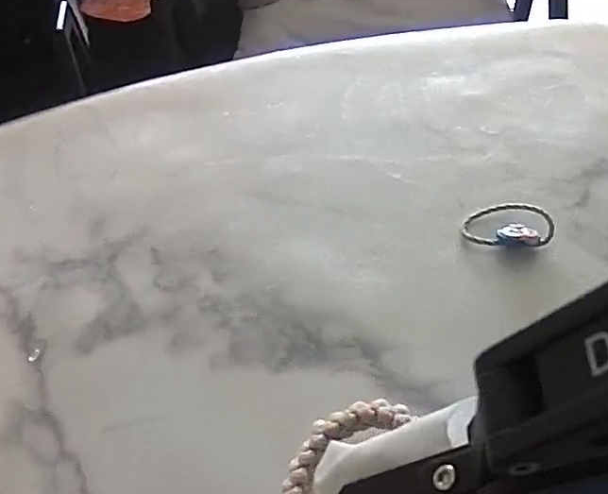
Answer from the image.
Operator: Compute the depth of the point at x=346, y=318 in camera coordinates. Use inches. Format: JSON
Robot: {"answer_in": 11.5}
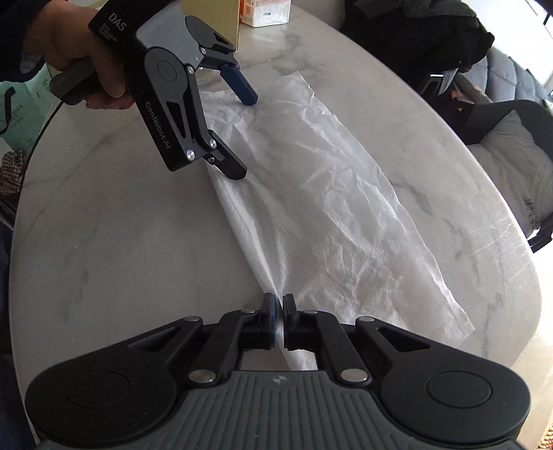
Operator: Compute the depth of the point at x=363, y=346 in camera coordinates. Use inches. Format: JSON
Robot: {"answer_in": 3.1}
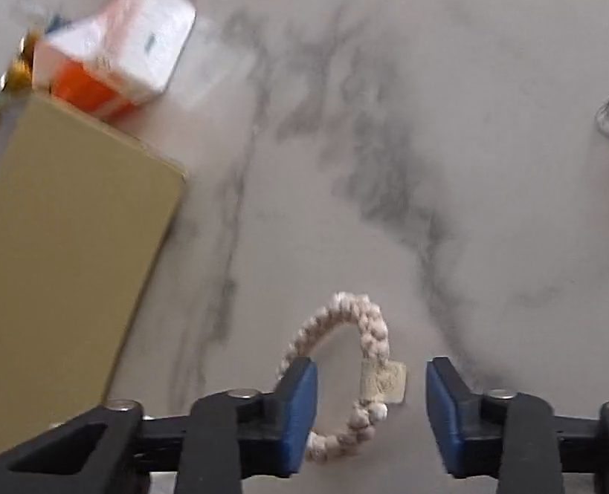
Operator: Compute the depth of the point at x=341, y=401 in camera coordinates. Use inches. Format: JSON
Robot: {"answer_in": 8.1}
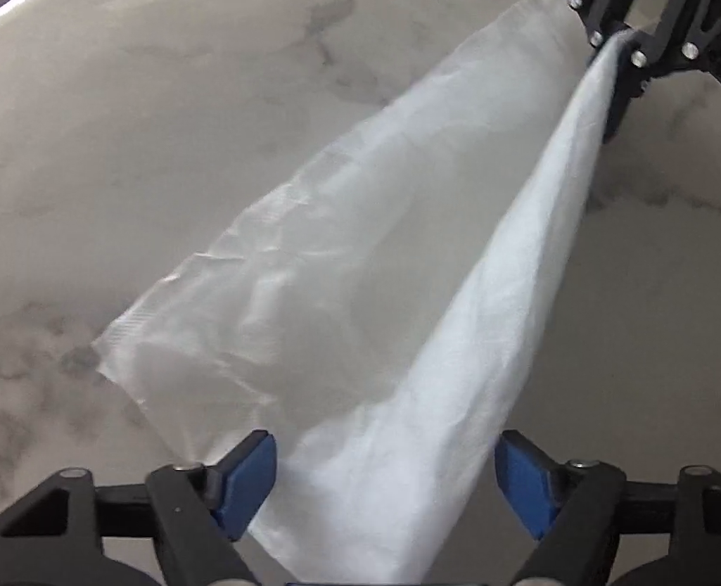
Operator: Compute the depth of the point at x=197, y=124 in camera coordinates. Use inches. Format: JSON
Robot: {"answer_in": 8.0}
